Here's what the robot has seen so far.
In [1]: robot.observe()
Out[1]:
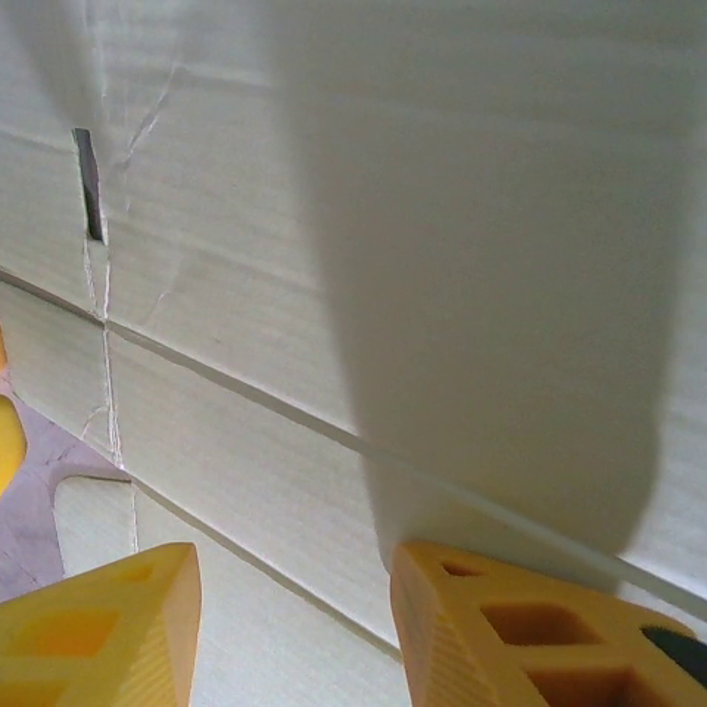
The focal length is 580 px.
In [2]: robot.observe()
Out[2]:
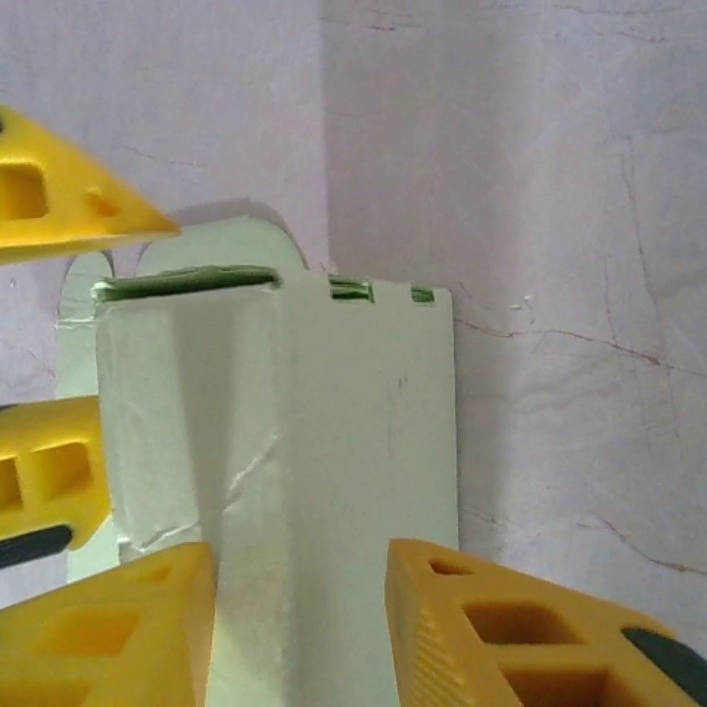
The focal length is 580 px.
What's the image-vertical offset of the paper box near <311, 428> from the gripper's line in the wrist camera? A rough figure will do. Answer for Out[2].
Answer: Just 0.02 m up.
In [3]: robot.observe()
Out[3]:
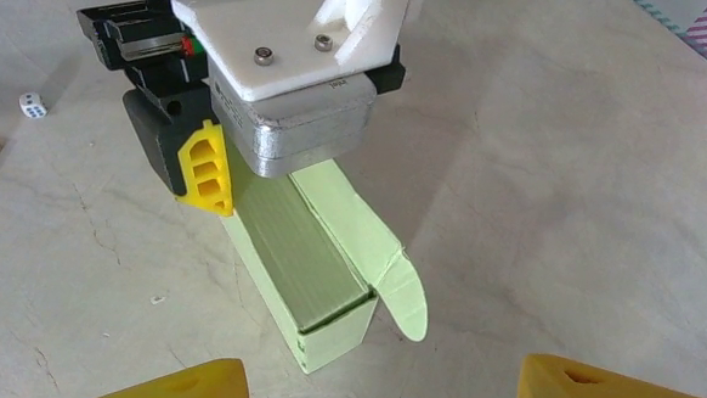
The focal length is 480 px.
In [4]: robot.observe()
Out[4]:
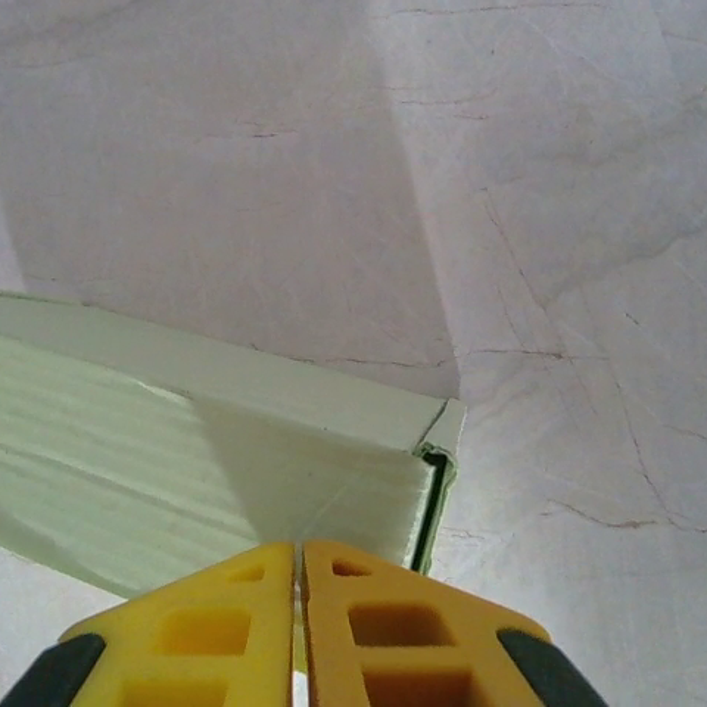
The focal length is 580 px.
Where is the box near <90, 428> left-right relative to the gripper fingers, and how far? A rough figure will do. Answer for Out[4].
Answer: I'd say 0.04 m to the left.
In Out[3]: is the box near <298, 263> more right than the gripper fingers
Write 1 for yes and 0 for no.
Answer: 0
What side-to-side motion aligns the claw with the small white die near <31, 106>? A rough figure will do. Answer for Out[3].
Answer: Roughly 0.26 m to the left for the small white die near <31, 106>.
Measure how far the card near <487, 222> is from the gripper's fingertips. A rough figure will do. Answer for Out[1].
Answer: roughly 0.06 m
